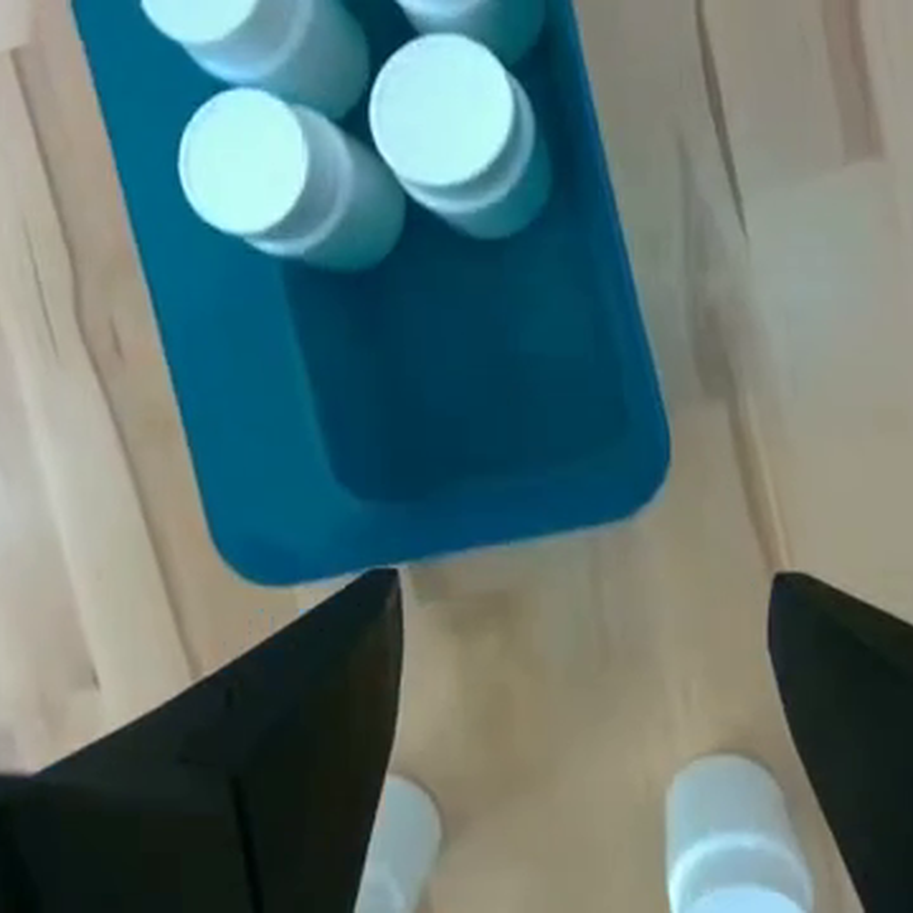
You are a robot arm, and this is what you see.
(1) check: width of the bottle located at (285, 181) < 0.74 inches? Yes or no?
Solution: No.
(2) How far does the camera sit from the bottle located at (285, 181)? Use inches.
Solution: I'd say 8 inches.
